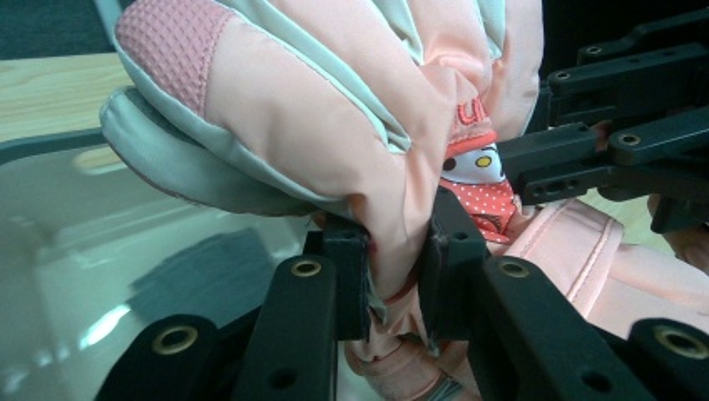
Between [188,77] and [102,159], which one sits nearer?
[188,77]

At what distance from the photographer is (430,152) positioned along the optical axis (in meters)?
0.08

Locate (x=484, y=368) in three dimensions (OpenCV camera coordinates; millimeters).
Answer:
(25, 33, 71)

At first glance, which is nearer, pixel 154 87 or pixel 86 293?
pixel 154 87

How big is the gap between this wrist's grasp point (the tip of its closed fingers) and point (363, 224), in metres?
0.04

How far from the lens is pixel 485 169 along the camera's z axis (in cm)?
9.6

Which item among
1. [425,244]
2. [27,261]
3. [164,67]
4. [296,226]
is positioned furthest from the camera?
[296,226]

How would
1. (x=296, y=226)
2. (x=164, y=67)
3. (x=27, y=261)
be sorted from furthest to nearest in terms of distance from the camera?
1. (x=296, y=226)
2. (x=27, y=261)
3. (x=164, y=67)

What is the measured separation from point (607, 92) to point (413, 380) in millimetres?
128

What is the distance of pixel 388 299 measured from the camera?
0.09m

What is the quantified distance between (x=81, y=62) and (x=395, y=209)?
40.8 centimetres

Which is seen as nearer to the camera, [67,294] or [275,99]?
[275,99]

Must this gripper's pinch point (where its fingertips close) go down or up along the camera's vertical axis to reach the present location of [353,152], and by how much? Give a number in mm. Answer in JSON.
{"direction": "up", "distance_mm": 17}

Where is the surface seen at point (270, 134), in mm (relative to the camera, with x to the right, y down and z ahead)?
(-16, -13, 68)

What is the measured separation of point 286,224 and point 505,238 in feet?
0.80

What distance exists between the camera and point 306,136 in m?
0.07

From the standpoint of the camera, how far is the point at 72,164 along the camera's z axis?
0.23m

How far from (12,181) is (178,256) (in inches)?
4.20

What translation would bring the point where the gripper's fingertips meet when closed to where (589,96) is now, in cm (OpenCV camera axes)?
(8.3, -4.9, 2.9)

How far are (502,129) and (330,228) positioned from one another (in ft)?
0.20

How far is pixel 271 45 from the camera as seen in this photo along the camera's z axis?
6.7cm

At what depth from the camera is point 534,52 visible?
9.9cm

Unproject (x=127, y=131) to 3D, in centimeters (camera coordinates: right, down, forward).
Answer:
(-4.5, -1.4, 7.1)

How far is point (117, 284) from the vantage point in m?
0.25

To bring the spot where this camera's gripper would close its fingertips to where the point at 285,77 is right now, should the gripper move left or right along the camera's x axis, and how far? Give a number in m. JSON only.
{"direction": "left", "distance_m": 0.022}

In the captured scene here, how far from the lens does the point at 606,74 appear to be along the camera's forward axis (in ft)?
0.44

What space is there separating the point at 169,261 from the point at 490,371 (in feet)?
0.86
